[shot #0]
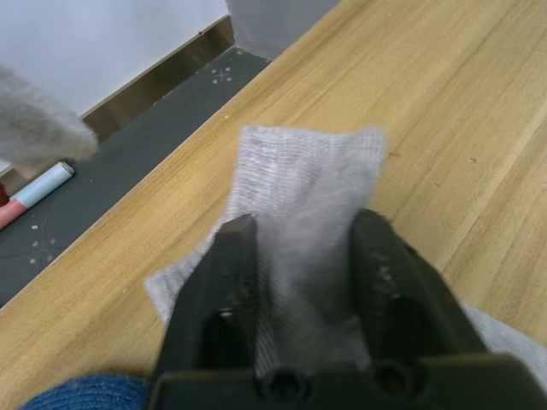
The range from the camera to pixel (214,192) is 131mm.
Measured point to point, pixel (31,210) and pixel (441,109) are 1010mm apart.
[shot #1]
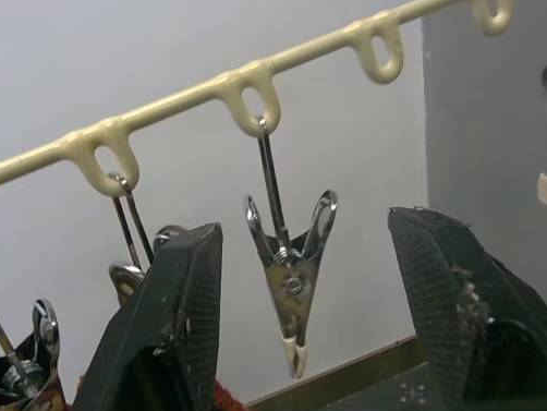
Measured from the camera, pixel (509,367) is 65mm away.
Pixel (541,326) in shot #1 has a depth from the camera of 63mm.
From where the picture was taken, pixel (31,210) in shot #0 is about 862mm away.
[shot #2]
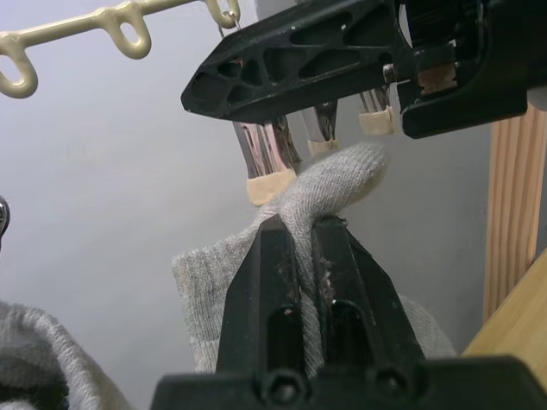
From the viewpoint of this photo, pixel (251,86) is 105mm away.
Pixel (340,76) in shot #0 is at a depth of 153mm.
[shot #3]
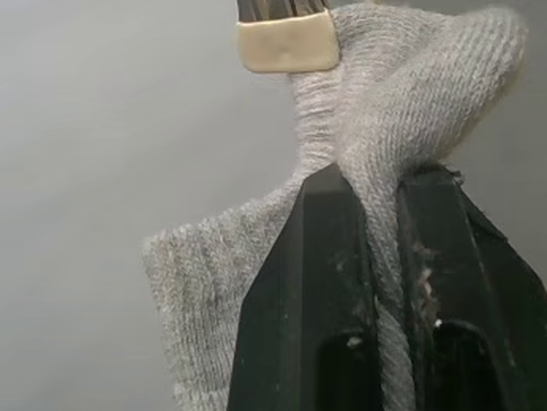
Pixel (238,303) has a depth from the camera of 100mm.
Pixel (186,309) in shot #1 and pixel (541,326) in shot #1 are 55mm apart.
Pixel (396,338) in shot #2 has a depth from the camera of 62mm.
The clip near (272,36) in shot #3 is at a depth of 113mm.
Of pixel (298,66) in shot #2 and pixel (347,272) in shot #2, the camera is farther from pixel (298,66) in shot #2.
